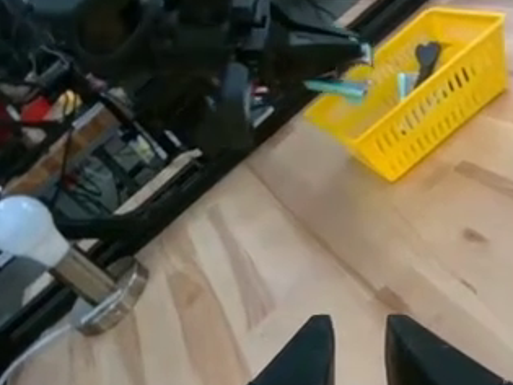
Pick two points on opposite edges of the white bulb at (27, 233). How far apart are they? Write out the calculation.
True size ≈ 5.4 cm
Endpoints: (20, 255), (38, 202)
Apparent size = √((38 − 20)² + (255 − 202)²) = 56 px
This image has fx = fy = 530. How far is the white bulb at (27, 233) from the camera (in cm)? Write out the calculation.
Depth = focal length × true size / apparent size = 530 × 5.4 / 56 = 51.1 cm
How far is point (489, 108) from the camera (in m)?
0.42
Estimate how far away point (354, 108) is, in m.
0.49
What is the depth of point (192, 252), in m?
0.56
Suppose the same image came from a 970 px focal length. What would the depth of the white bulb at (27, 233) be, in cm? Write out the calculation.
Depth = focal length × true size / apparent size = 970 × 5.4 / 56 = 93.5 cm
